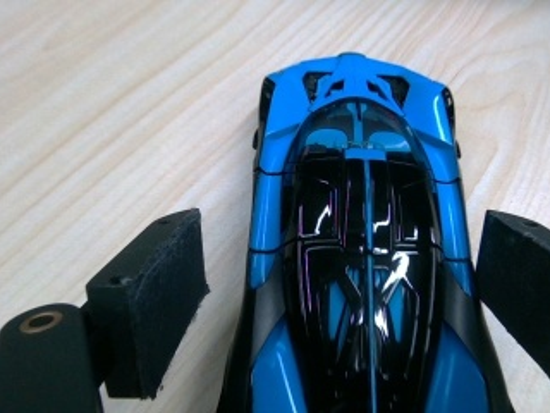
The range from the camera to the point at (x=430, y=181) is 4.2 inches.
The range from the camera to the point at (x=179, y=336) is 3.3 inches.
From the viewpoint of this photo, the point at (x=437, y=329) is 3.4 inches away.
